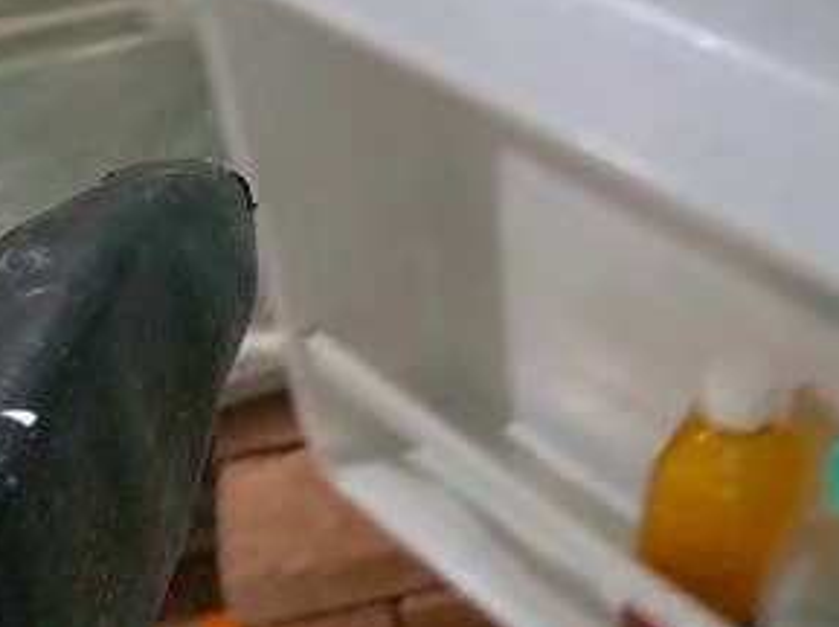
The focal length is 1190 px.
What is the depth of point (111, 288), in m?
0.073
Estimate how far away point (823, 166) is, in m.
0.355
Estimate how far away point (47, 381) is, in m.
0.065
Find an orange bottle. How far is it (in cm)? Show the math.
Pixel: (727, 509)
Edge pixels: (654, 456), (798, 519)
Apparent size = √((798 - 654)² + (519 - 456)²) = 157 px
Physical size ≈ 6.2 cm
Distance from the camera = focal length × physical size / apparent size = 1190 × 6.2 / 157 = 47.0 cm
